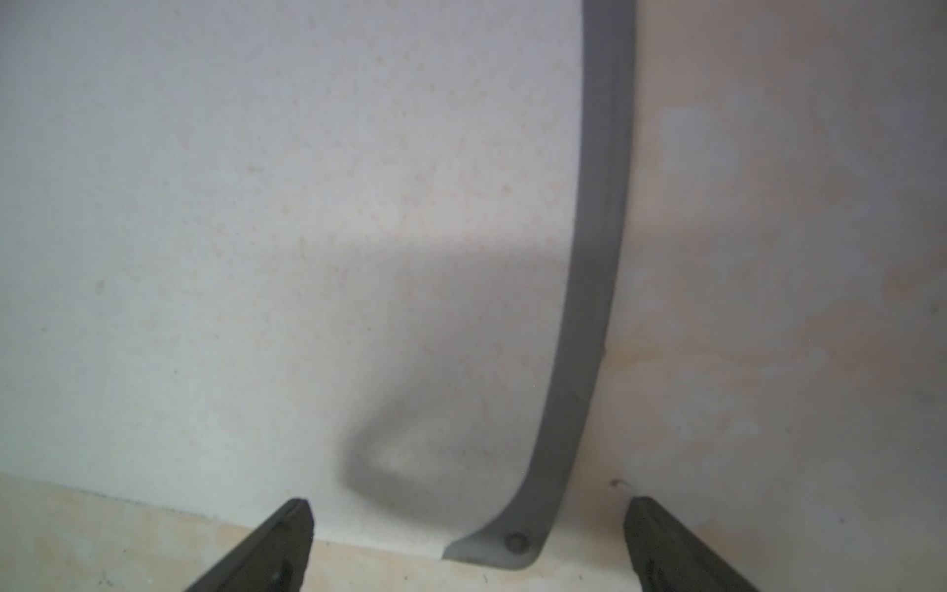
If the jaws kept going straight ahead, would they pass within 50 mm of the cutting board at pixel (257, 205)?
No.
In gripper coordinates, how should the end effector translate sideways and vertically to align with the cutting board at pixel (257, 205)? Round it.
Left: 6 cm and up: 7 cm.
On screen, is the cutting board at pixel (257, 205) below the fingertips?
No.
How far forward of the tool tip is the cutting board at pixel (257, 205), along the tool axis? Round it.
3 cm.
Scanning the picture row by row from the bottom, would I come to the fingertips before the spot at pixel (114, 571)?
No.
